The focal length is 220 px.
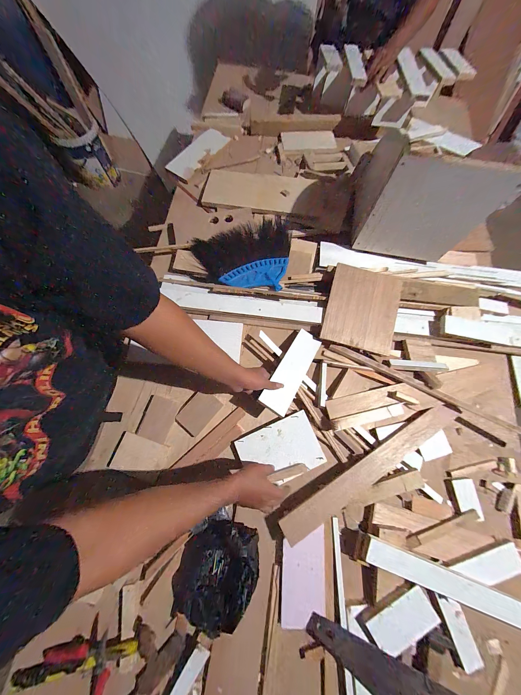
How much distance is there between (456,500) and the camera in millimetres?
579

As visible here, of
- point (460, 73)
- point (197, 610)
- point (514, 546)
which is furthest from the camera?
point (460, 73)

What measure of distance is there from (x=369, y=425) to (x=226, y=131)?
1.209m

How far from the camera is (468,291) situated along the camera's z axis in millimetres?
731

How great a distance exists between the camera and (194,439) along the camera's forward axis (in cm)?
61.7

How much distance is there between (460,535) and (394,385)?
38.3 centimetres

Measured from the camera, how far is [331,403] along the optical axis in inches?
24.61

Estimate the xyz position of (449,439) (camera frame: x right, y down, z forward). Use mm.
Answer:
(532, 259, 630)

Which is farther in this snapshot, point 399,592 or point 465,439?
point 465,439

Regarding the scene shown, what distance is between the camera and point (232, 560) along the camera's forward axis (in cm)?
50.8

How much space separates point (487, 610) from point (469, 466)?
0.285 meters

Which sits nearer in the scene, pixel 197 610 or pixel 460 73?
pixel 197 610

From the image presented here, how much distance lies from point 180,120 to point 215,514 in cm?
131.4

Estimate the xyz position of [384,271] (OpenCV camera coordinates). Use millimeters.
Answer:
(409, -253, 740)

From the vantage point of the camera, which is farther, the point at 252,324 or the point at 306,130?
the point at 306,130

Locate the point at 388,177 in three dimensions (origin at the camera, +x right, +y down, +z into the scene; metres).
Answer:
(0.309, -0.410, 0.539)

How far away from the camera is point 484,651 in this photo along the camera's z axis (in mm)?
507

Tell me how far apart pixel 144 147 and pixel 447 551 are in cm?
153.6

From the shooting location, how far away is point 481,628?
52.9 centimetres

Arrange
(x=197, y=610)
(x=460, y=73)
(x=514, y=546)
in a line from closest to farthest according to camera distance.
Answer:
1. (x=197, y=610)
2. (x=514, y=546)
3. (x=460, y=73)

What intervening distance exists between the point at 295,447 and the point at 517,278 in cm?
92.6

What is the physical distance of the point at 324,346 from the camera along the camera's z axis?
0.704 meters

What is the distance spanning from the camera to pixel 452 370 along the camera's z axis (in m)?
0.671
